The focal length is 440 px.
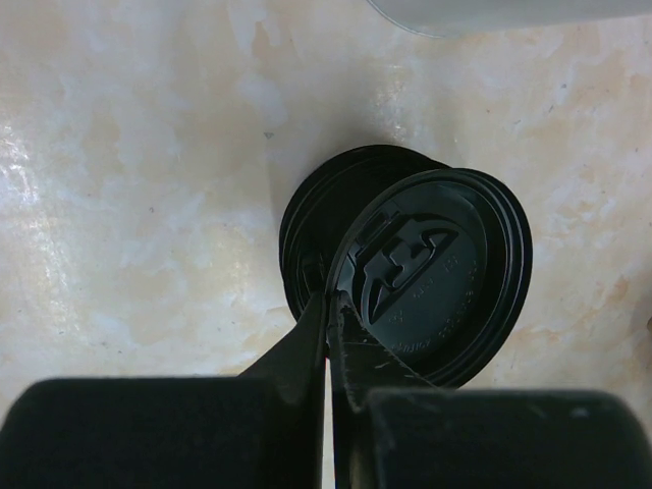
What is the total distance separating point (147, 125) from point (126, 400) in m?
0.18

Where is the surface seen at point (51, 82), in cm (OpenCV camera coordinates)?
(-11.0, -6.5, 17.5)

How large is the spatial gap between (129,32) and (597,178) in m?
0.25

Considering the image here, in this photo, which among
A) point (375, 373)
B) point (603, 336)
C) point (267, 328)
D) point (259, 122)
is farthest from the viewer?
point (603, 336)

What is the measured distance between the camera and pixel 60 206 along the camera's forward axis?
0.19m

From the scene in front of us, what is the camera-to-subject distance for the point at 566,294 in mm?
278

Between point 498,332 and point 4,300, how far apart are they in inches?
8.82

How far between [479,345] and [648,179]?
16.6 centimetres

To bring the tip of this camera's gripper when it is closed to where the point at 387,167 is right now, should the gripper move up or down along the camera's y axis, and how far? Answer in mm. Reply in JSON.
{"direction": "up", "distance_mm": 52}

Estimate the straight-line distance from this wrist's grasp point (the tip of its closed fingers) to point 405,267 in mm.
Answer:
37

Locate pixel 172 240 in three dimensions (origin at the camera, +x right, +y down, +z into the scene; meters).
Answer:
(-0.073, -0.002, 0.211)

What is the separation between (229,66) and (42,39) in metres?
0.07

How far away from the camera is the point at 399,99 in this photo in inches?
8.16

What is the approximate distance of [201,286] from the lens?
22.3cm

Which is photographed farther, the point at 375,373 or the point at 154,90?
the point at 154,90

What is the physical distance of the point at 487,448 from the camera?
30 millimetres

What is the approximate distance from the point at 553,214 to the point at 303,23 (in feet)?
0.57

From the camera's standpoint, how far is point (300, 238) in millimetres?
177

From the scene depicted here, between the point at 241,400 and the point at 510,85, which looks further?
the point at 510,85

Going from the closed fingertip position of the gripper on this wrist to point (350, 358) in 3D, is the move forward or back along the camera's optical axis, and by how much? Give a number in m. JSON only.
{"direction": "back", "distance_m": 0.061}

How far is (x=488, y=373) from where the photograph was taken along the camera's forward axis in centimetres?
29.1

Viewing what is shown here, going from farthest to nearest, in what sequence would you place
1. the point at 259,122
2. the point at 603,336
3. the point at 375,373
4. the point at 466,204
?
the point at 603,336
the point at 259,122
the point at 466,204
the point at 375,373

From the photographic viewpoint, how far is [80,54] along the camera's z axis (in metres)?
0.17

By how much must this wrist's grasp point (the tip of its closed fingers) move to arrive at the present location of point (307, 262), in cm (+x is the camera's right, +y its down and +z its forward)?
(-0.9, -1.2, 2.1)

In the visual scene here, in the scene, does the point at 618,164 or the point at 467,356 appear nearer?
the point at 467,356

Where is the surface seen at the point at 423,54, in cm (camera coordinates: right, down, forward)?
(4.5, -8.7, 20.1)

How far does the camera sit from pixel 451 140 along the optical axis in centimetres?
22.0
